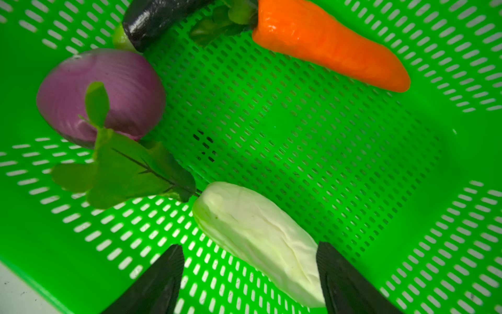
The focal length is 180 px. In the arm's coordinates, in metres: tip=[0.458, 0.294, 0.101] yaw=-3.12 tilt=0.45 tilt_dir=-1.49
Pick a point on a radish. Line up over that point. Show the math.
Radish: at (258, 239)
Spot straight below the gripper: (247, 222)
Gap right in the image ≈ 0.008 m
Gap up in the image ≈ -0.011 m
Image right, in the arm's axes = (cos(yaw), sin(yaw)) = (cos(-3.12), sin(-3.12)) = (-1.000, -0.022)
Image up, in the arm's axes = (-sin(yaw), cos(yaw)) = (0.022, -1.000)
Move = gap right × image right + gap up × image up = 0.008 × (-1.000, -0.022) + (-0.011) × (0.022, -1.000) = (-0.008, 0.011) m
Goal = tip + move = (0.458, 0.294) + (-0.008, 0.011) = (0.450, 0.305) m
Length of the move = √((-0.008)² + 0.011²) = 0.014 m
Lined up to begin with (within 0.02 m)? 0.014 < 0.02, so yes
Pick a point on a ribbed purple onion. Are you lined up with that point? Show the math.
Ribbed purple onion: at (114, 89)
Spot straight below the gripper: (247, 222)
Gap right in the image ≈ -0.091 m
Gap up in the image ≈ 0.090 m
Image right, in the arm's axes = (cos(yaw), sin(yaw)) = (cos(-3.12), sin(-3.12)) = (-1.000, -0.022)
Image up, in the arm's axes = (-sin(yaw), cos(yaw)) = (0.022, -1.000)
Move = gap right × image right + gap up × image up = -0.091 × (-1.000, -0.022) + 0.090 × (0.022, -1.000) = (0.093, -0.088) m
Goal = tip + move = (0.458, 0.294) + (0.093, -0.088) = (0.551, 0.206) m
Length of the move = √(0.093² + (-0.088)²) = 0.128 m
Lined up (within 0.02 m)? 0.128 ≥ 0.02, so no
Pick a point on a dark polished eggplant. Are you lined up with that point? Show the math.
Dark polished eggplant: at (155, 19)
Spot straight below the gripper: (247, 222)
Gap right in the image ≈ -0.076 m
Gap up in the image ≈ 0.151 m
Image right, in the arm's axes = (cos(yaw), sin(yaw)) = (cos(-3.12), sin(-3.12)) = (-1.000, -0.022)
Image up, in the arm's axes = (-sin(yaw), cos(yaw)) = (0.022, -1.000)
Move = gap right × image right + gap up × image up = -0.076 × (-1.000, -0.022) + 0.151 × (0.022, -1.000) = (0.079, -0.149) m
Goal = tip + move = (0.458, 0.294) + (0.079, -0.149) = (0.537, 0.145) m
Length of the move = √(0.079² + (-0.149)²) = 0.169 m
Lined up (within 0.02 m)? 0.169 ≥ 0.02, so no
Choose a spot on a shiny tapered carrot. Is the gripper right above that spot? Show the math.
Shiny tapered carrot: at (325, 43)
Spot straight below the gripper: (247, 222)
Gap right in the image ≈ 0.065 m
Gap up in the image ≈ 0.133 m
Image right, in the arm's axes = (cos(yaw), sin(yaw)) = (cos(-3.12), sin(-3.12)) = (-1.000, -0.022)
Image up, in the arm's axes = (-sin(yaw), cos(yaw)) = (0.022, -1.000)
Move = gap right × image right + gap up × image up = 0.065 × (-1.000, -0.022) + 0.133 × (0.022, -1.000) = (-0.062, -0.134) m
Goal = tip + move = (0.458, 0.294) + (-0.062, -0.134) = (0.396, 0.160) m
Length of the move = √((-0.062)² + (-0.134)²) = 0.148 m
Lined up (within 0.02 m)? 0.148 ≥ 0.02, so no
